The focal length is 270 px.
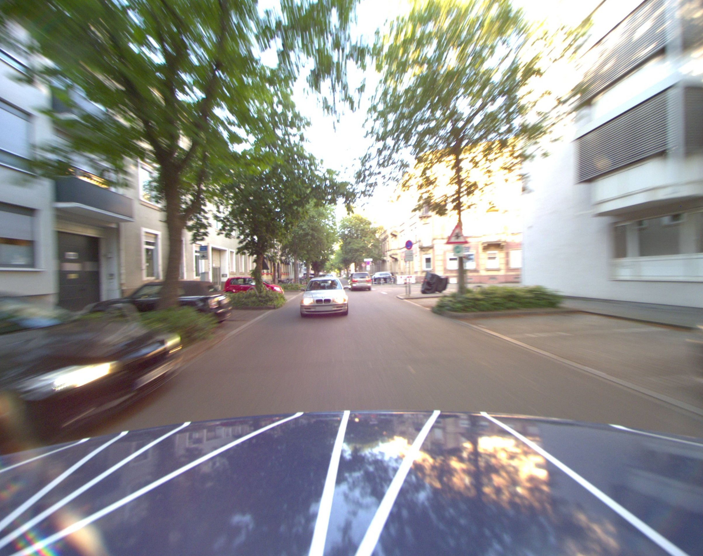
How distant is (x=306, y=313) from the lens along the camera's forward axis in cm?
907

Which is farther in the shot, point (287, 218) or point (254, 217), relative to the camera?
point (287, 218)

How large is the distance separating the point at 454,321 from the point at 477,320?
70 centimetres

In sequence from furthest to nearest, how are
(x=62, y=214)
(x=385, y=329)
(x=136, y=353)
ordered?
(x=62, y=214), (x=385, y=329), (x=136, y=353)

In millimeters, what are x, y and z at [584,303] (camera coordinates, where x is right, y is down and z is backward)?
(9641, 1040, -11202)

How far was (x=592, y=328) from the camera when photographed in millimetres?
7404

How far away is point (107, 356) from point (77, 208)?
9.41 meters

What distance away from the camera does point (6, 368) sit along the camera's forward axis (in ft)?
8.08

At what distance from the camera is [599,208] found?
930 centimetres

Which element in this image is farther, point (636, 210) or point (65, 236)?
point (65, 236)

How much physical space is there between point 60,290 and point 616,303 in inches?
809

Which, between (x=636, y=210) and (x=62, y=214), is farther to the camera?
(x=62, y=214)

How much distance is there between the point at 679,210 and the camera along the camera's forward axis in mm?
8118

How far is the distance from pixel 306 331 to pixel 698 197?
37.0 feet

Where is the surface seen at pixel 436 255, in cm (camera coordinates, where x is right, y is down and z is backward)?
(951, -253, -3034)

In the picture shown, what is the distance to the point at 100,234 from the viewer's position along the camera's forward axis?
36.8 feet

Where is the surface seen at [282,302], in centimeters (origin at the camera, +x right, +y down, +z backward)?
(-361, 127, -1370)

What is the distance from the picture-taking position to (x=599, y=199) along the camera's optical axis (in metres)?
9.31

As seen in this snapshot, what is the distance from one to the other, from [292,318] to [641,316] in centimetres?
1119

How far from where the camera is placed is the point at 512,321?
28.0 ft

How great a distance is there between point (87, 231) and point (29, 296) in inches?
144

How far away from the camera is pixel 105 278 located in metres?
11.4

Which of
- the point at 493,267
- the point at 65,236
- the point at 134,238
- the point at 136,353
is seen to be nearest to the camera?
the point at 136,353
